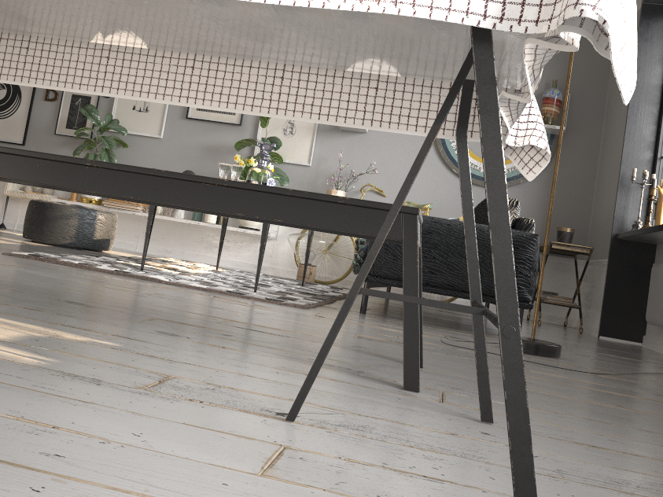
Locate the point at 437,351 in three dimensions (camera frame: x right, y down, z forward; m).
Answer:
(0.40, 0.39, 2.71)

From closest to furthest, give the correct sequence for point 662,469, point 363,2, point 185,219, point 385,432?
1. point 363,2
2. point 385,432
3. point 662,469
4. point 185,219

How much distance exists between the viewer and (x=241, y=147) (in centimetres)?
658

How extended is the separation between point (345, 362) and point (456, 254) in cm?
184

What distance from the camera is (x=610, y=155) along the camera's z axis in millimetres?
5872

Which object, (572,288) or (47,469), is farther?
(572,288)

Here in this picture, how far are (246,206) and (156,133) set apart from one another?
5.34m

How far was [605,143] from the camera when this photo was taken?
6.15m

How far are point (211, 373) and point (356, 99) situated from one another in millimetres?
719

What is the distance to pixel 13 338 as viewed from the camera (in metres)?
1.56

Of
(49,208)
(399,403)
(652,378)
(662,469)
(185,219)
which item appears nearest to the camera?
(662,469)

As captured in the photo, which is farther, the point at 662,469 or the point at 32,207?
the point at 32,207

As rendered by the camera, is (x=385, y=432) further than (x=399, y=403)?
No

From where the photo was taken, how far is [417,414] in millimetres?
1504

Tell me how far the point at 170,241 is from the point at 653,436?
567 cm

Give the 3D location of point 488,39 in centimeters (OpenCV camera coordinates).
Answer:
(20, -26, 86)

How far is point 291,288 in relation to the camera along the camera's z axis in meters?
4.85

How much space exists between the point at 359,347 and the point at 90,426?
4.79ft

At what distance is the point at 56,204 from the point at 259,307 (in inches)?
114

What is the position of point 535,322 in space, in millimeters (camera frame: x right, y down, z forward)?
(944, 337, 3290)

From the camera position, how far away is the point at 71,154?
23.1 feet

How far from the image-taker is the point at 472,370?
7.65 ft

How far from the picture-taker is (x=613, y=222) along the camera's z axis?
5.31 m
